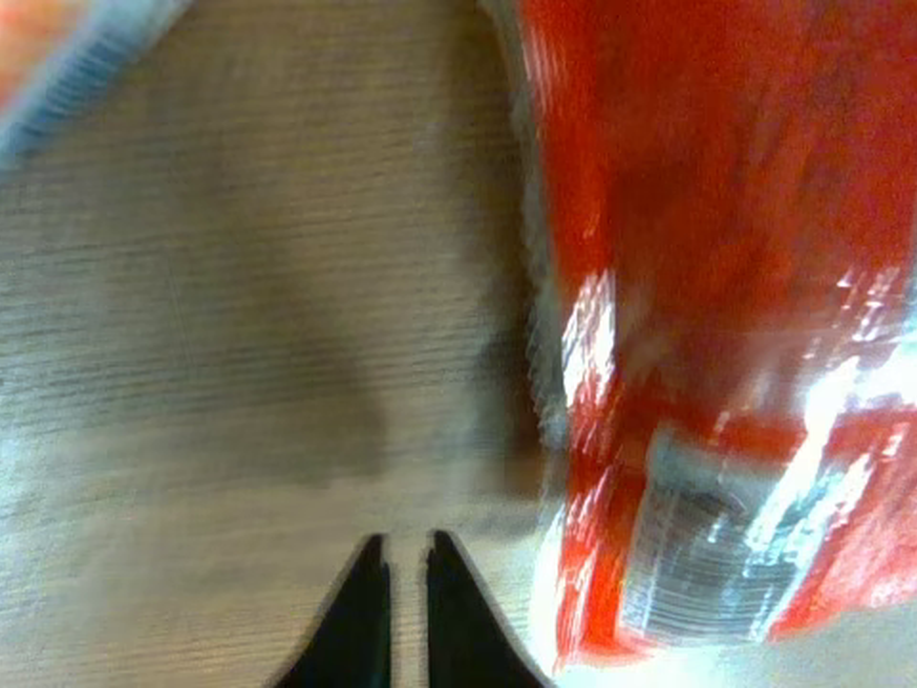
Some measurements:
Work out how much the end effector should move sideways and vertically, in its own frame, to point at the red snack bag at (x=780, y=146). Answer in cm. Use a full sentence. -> It's 4.8 cm right and 6.0 cm up in the gripper's frame.
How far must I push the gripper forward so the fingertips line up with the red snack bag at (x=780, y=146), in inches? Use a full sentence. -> Measured along the approach axis, the fingertips are short of the red snack bag at (x=780, y=146) by 0.5 in.
